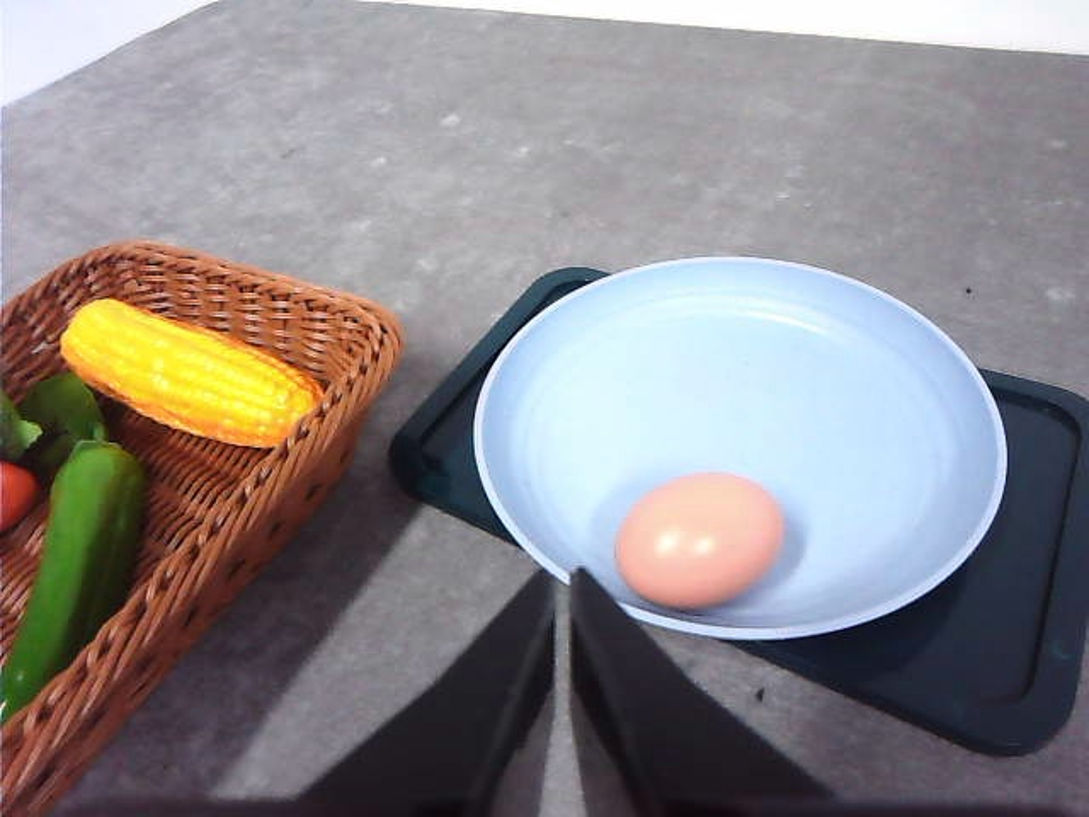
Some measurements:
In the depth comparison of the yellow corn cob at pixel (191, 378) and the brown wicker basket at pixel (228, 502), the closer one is the brown wicker basket.
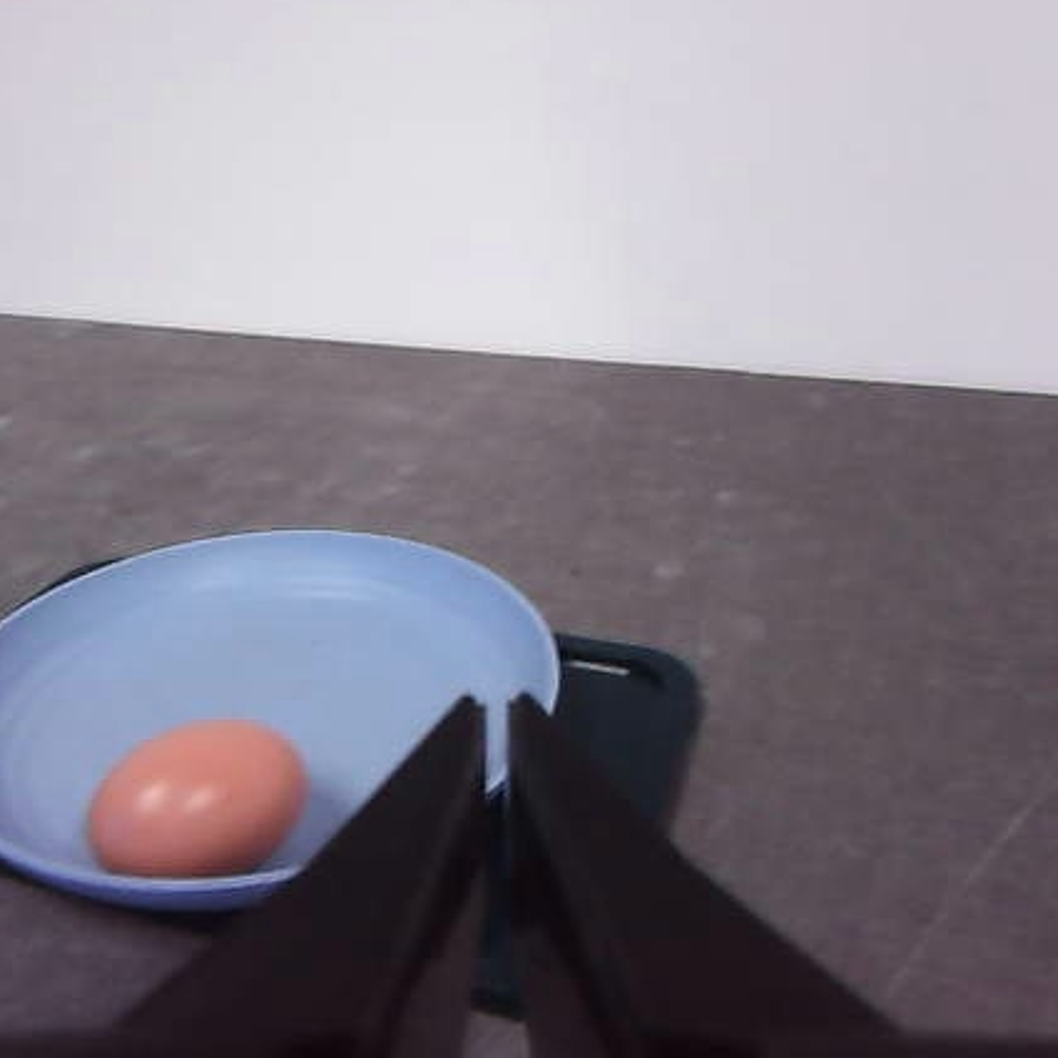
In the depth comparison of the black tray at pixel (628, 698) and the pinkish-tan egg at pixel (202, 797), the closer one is the pinkish-tan egg.
